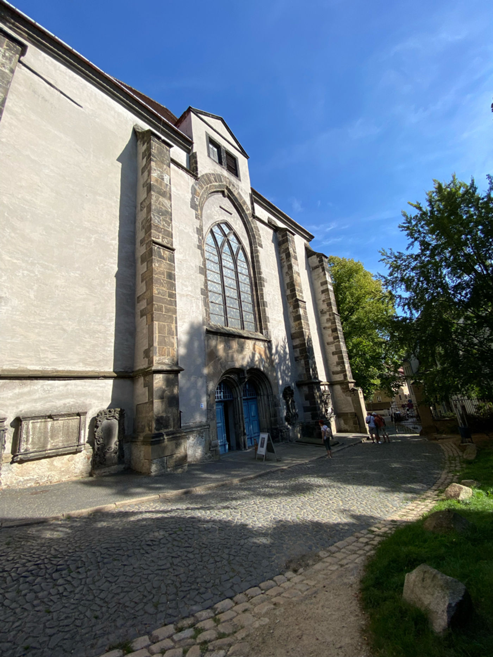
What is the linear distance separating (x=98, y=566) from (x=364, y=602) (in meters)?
2.64

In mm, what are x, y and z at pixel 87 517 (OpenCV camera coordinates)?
(-2453, 2905, 4680)

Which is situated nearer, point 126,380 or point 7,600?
point 7,600

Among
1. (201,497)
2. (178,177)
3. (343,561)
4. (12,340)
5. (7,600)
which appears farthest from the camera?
(178,177)

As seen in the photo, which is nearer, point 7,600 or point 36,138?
point 7,600

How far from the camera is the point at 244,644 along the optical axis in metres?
2.28

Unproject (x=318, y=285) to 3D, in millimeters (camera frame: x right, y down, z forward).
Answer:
(4471, -2702, 18969)

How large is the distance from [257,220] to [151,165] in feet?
23.5

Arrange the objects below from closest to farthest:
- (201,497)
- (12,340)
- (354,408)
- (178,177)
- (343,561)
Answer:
(343,561) < (201,497) < (12,340) < (178,177) < (354,408)

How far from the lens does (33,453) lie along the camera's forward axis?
6500mm

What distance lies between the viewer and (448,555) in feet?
9.92

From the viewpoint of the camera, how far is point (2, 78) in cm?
749

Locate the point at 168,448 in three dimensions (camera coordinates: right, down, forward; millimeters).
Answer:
(-1964, 3047, 7691)

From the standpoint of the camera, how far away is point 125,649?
7.31 ft

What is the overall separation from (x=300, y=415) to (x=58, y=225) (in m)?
11.9

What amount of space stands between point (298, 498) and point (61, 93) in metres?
12.8

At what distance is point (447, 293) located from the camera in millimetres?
11234

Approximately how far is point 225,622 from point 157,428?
18.3 feet

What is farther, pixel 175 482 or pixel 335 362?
pixel 335 362

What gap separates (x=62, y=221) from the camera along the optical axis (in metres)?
8.27

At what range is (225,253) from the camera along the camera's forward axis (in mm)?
13594

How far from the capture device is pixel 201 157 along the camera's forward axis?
13.6m

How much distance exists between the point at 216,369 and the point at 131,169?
7.54 meters
